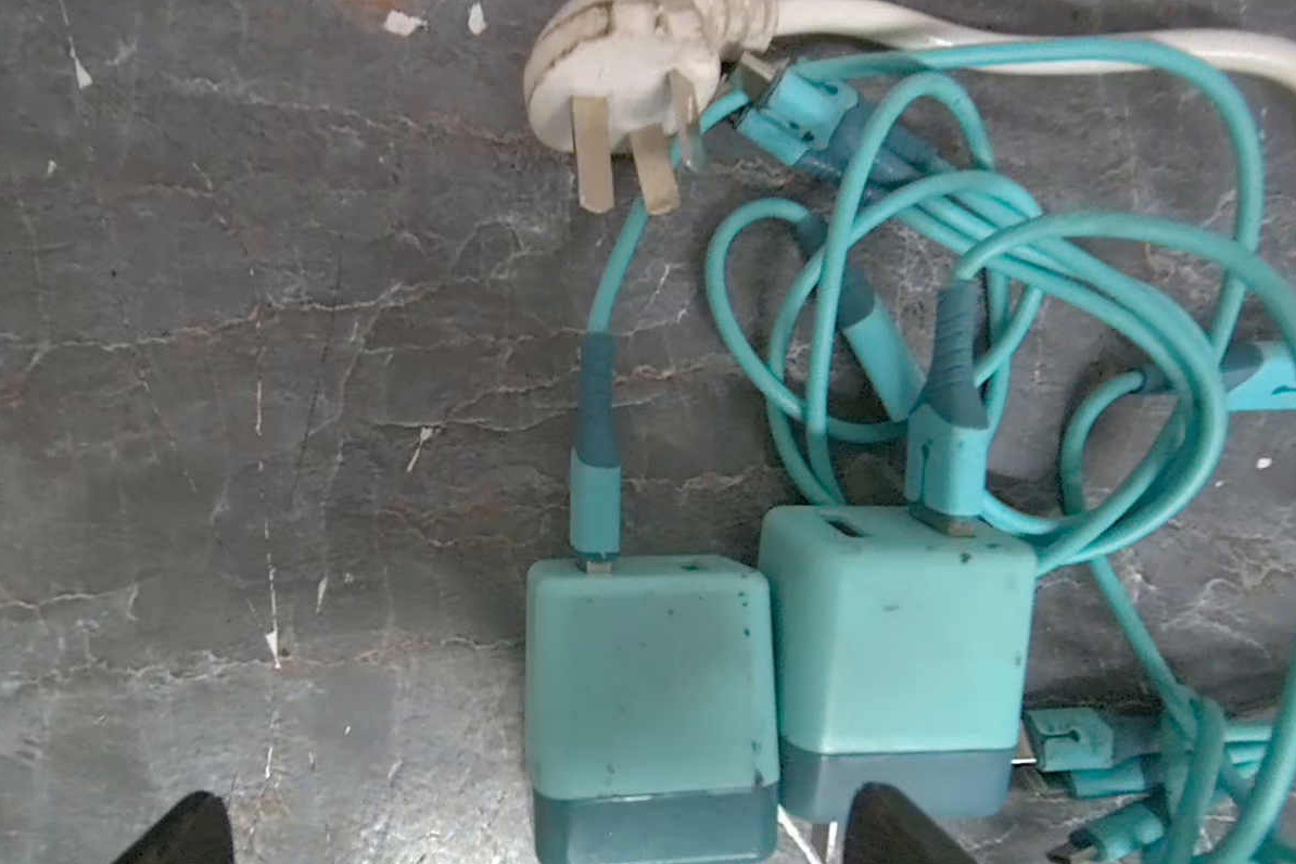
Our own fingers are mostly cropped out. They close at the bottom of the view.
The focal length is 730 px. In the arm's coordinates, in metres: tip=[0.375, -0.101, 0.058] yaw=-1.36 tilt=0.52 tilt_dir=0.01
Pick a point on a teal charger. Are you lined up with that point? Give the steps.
Teal charger: pixel (901, 601)
Spot straight below the gripper: (519, 765)
Error right in the image ≈ 0.063 m
Error up in the image ≈ 0.024 m
Image right, in the arm's axes = (cos(yaw), sin(yaw)) = (cos(-1.36), sin(-1.36)) = (0.209, -0.978)
Image up, in the arm's axes = (-sin(yaw), cos(yaw)) = (0.978, 0.209)
Move = error right × image right + error up × image up = 0.063 × (0.209, -0.978) + 0.024 × (0.978, 0.209) = (0.037, -0.057) m
New position = tip + move = (0.375, -0.101) + (0.037, -0.057) = (0.412, -0.158) m
Distance to move = √(0.037² + (-0.057)²) = 0.068 m
Lined up (within 0.02 m)? 0.068 ≥ 0.02, so no
